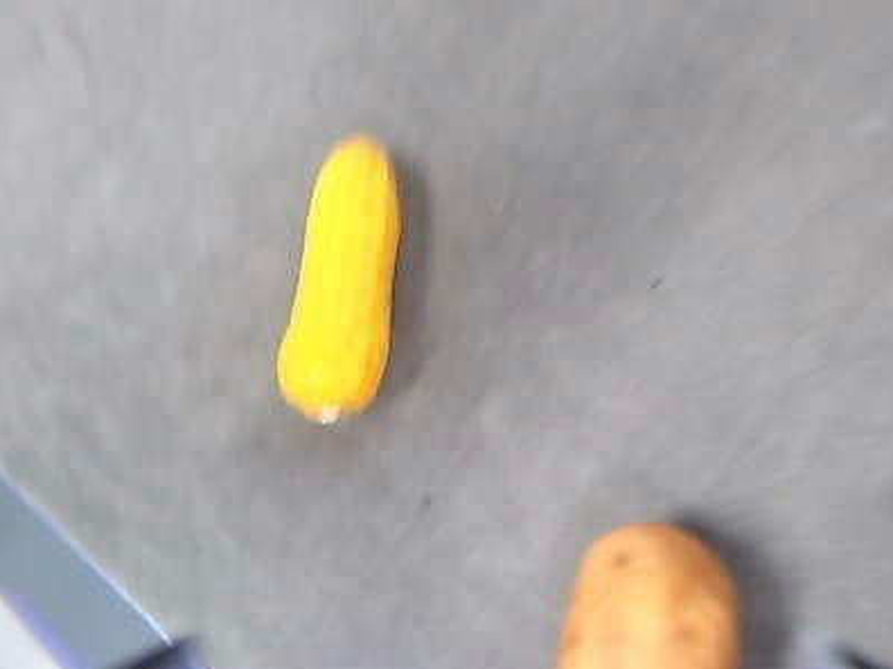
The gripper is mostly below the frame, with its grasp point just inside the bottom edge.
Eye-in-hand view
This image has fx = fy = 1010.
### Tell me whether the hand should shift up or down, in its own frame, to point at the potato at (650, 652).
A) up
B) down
B)

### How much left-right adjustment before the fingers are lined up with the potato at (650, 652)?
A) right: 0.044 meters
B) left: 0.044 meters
A)

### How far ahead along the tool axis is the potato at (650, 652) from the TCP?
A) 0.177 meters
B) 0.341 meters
A)

